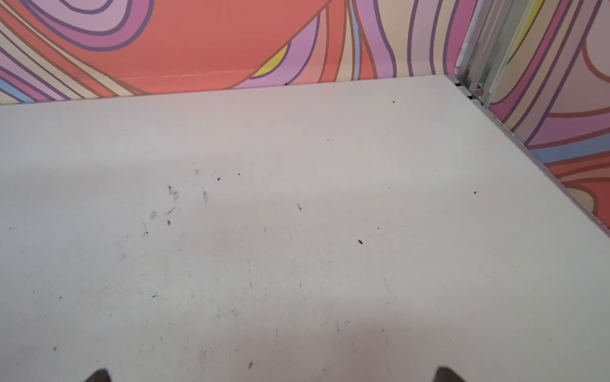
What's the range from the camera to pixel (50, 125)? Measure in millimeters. approximately 310 millimeters
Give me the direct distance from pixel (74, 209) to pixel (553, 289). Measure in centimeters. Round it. approximately 33 centimeters
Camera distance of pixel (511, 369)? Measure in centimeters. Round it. approximately 18 centimeters
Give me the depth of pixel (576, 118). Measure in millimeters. approximately 342 millimeters
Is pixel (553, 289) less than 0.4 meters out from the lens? yes
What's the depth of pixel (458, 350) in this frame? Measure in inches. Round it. approximately 7 inches
